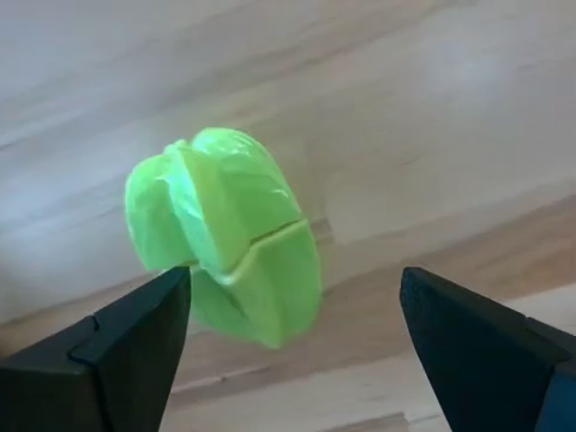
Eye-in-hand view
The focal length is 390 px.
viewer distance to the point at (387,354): 17 cm
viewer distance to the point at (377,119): 13 cm
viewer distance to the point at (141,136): 13 cm
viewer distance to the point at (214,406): 18 cm
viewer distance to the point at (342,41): 13 cm
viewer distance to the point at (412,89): 13 cm
